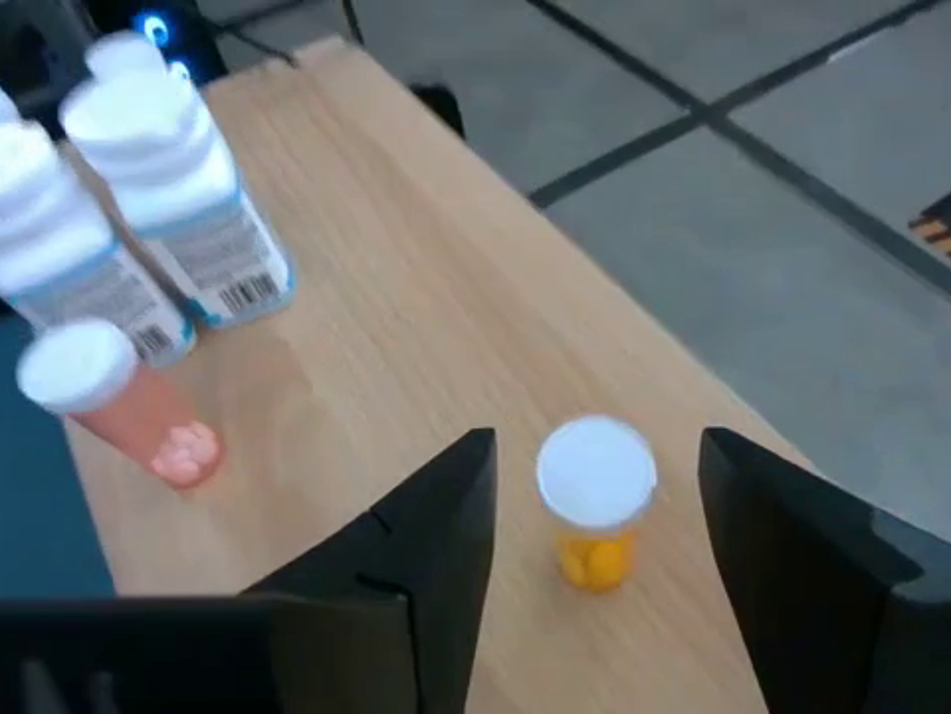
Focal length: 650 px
gripper lateral delta to the pink bottle at x=84, y=377: Left: 13 cm
jaw tips to the pink bottle at x=84, y=377 forward along the gripper's pointing direction: 6 cm
the cap at x=123, y=52 forward distance from tips along the tool axis: 19 cm
gripper-frame vertical shift to the cap at x=123, y=52: Up: 8 cm
the cap at x=123, y=52 horizontal offset from tool tip: Left: 18 cm
